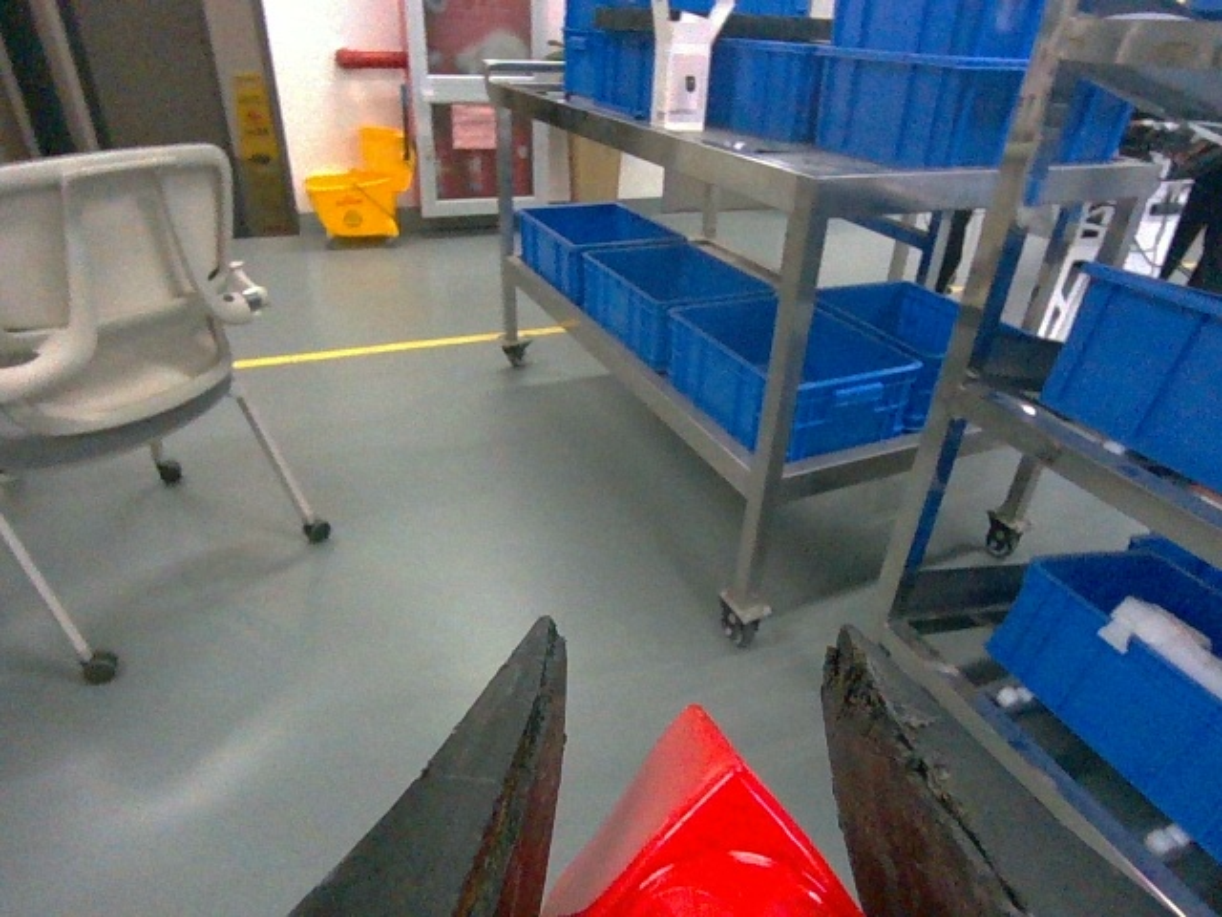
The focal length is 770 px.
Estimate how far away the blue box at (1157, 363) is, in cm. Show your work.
Actual size ~ 17.9 cm
Edges: (1128, 448), (1183, 289)
Apparent size = sqrt((1183 - 1128)**2 + (448 - 289)**2) = 168 px
Depth = focal length * actual size / apparent size = 770 * 17.9 / 168 = 82.0 cm
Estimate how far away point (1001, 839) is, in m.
0.07
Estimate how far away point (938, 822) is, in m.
0.07
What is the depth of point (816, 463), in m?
1.39
